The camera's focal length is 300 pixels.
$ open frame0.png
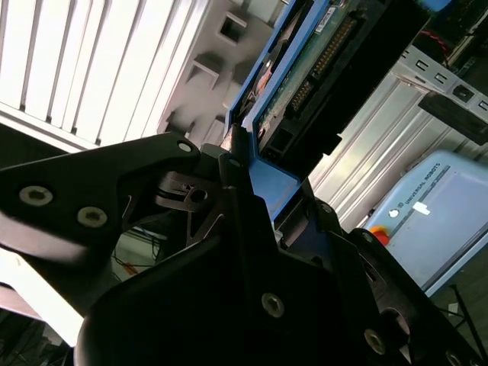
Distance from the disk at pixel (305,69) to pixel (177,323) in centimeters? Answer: About 10.7 cm.
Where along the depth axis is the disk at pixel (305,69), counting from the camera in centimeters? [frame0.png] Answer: Close to 12.5 cm.
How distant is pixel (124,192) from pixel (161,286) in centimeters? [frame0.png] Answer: Around 3.5 cm, point to point.
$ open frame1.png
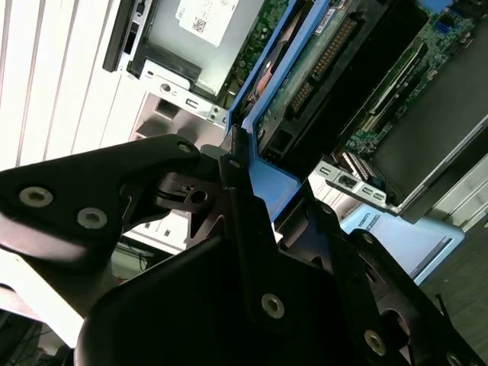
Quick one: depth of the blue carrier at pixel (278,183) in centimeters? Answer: 13.2 cm, roughly.
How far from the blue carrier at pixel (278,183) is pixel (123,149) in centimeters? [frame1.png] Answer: ~6.6 cm
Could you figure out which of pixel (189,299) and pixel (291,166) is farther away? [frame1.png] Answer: That's pixel (291,166).
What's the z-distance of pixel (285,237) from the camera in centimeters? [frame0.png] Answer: Roughly 13.1 cm from the viewpoint.
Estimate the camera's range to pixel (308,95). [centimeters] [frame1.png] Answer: Looks like 12.6 cm.
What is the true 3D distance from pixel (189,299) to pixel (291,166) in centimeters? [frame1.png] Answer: Roughly 8.6 cm in a straight line.
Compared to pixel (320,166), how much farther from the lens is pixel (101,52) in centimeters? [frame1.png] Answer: By about 11.0 cm.
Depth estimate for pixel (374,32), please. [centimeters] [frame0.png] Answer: 10.9 cm, roughly.
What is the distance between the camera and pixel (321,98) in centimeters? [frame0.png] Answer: Its depth is about 12.2 cm.
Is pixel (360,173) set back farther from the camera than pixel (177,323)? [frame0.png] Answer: yes
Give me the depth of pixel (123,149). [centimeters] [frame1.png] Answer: It's 9.3 cm away.
